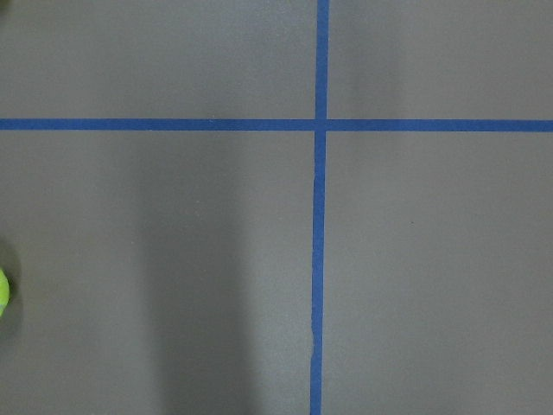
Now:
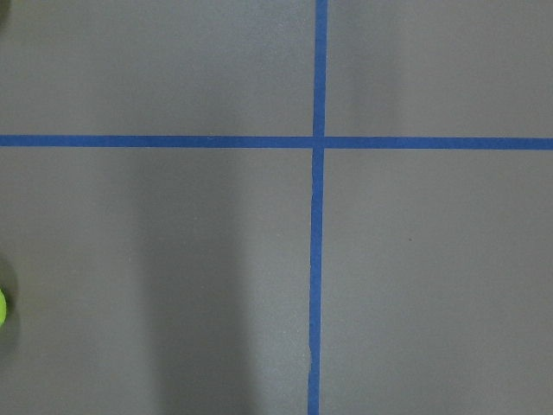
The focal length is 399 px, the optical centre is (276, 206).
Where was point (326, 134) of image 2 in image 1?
[328, 117]
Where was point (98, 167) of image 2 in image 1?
[100, 150]
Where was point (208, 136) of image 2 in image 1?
[210, 119]
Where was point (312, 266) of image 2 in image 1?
[314, 249]
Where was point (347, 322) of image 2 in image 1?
[350, 305]
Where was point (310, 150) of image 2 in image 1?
[312, 132]
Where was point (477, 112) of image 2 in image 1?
[479, 94]
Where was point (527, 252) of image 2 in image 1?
[530, 235]
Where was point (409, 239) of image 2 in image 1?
[412, 221]
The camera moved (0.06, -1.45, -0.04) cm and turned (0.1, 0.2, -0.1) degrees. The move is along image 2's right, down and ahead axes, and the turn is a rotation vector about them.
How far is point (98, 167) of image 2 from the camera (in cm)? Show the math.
Same point in image 1: (100, 150)
Lens distortion: small
Corrected for the turn = (100, 150) rotated by (-0.1, -0.2, 0.1) degrees = (98, 150)
Parallax in y = 150 - 167 = -17 px
Pixels from centre = 150 - 206 = -56 px
Depth = (focal length * move down - pixels from centre * move ahead) / parallax = (399 * (-1.45) - (-56) * (-0.04)) / (-17) = (-578.55 - 2.24) / (-17) = -580.79 / (-17) = 34.2 cm
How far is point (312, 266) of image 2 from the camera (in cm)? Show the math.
Same point in image 1: (314, 249)
Lens distortion: small
Corrected for the turn = (314, 249) rotated by (-0.1, -0.2, 0.1) degrees = (313, 250)
Parallax in y = 250 - 266 = -16 px
Pixels from centre = 250 - 206 = 44 px
Depth = (focal length * move down - pixels from centre * move ahead) / parallax = (399 * (-1.45) - 44 * (-0.04)) / (-16) = (-578.55 - (-1.76)) / (-16) = -576.79 / (-16) = 36.0 cm
